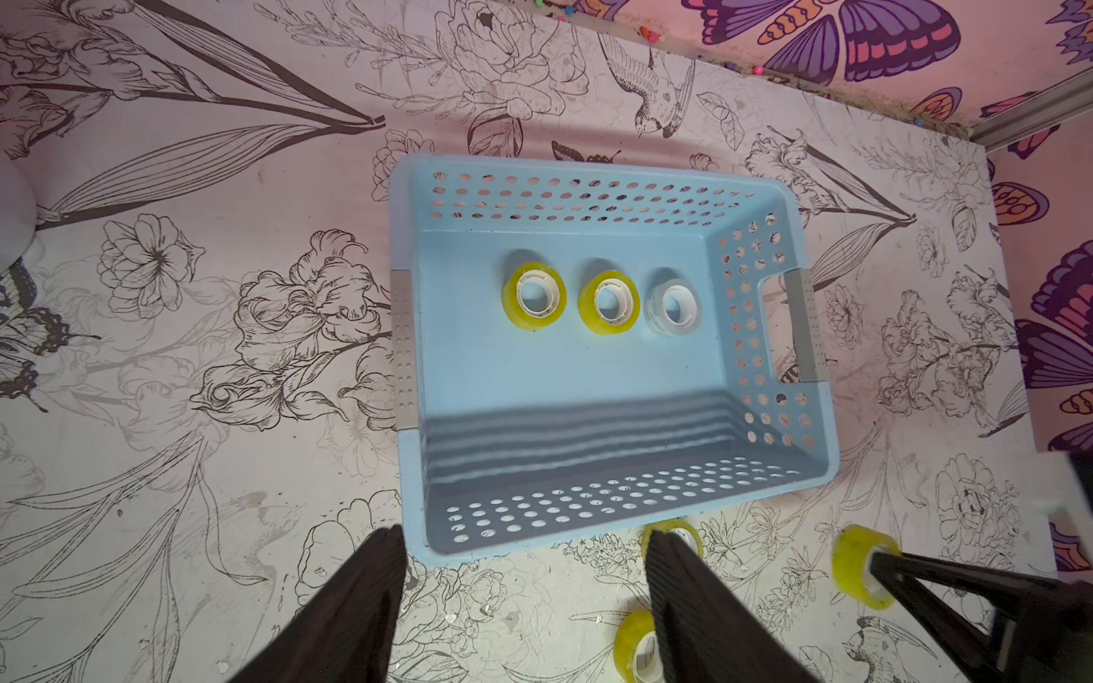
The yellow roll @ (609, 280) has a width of 2.0in.
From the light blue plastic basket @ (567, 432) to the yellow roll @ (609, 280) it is 4.7in.
